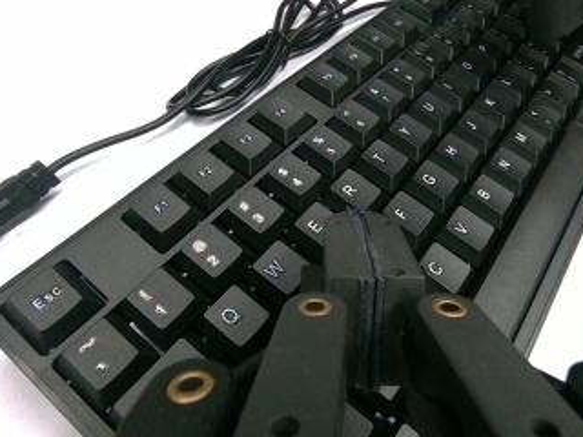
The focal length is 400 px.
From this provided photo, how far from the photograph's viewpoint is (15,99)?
0.18 metres

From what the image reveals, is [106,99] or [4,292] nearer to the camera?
[4,292]

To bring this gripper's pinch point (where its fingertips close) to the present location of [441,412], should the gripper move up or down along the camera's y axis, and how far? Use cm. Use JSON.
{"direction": "down", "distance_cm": 2.2}

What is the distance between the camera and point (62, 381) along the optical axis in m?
0.10

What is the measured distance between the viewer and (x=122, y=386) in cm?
10.0

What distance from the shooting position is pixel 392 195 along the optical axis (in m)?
0.14

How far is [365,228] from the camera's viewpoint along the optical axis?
0.09 m

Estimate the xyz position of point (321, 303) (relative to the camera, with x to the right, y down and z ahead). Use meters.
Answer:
(0.005, 0.015, 0.070)

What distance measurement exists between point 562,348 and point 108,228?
0.15 metres

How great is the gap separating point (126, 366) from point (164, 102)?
12.0 centimetres

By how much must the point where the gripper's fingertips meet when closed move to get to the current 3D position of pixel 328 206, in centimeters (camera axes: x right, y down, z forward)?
(-0.6, -1.1, 2.2)

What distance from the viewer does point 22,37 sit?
0.20 metres

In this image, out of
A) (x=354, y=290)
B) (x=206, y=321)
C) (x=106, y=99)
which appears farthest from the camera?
(x=106, y=99)

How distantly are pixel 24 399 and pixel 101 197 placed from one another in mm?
69

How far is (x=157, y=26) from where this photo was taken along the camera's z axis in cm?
21.0

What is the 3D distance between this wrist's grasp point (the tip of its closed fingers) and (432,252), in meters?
0.03

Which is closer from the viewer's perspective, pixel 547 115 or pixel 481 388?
pixel 481 388

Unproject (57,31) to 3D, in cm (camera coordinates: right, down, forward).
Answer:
(-11.5, -9.2, 20.3)

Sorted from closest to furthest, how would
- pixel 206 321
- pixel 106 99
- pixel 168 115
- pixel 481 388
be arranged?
pixel 481 388 → pixel 206 321 → pixel 168 115 → pixel 106 99

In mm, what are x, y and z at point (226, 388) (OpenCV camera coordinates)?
(-9, 23, 55)

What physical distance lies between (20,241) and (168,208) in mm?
57

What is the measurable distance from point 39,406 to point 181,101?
0.12 metres

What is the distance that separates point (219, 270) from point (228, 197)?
2.9 centimetres

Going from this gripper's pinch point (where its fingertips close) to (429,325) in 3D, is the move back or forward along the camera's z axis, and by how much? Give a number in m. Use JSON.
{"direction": "back", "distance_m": 0.050}

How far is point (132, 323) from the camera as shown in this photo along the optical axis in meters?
0.11

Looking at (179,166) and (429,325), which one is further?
(179,166)

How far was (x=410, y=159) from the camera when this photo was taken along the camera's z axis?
0.14 metres
